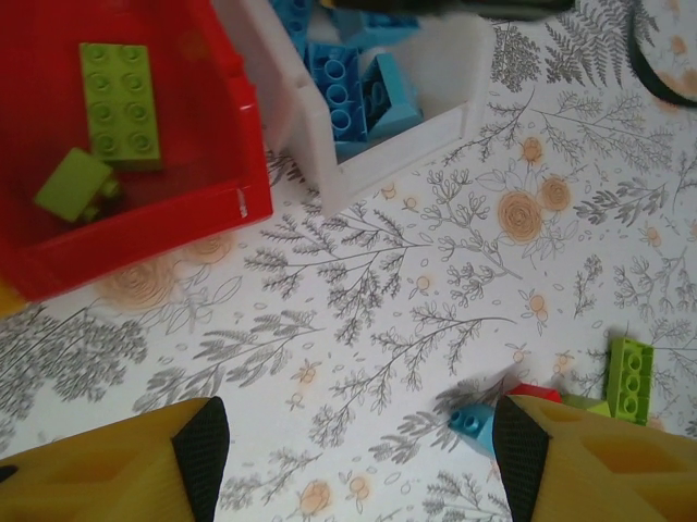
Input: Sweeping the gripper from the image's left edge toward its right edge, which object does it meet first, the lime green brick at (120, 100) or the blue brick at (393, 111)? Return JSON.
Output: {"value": "the lime green brick"}
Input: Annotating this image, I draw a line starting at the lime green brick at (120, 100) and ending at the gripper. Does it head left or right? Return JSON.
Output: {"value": "right"}
